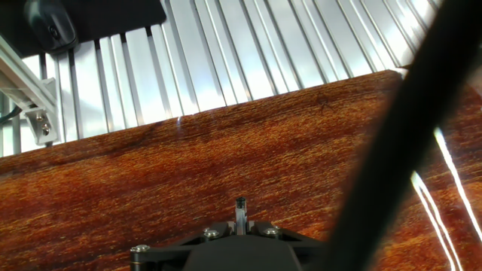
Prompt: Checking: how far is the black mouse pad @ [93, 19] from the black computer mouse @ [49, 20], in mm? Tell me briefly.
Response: Somewhere around 61 mm.

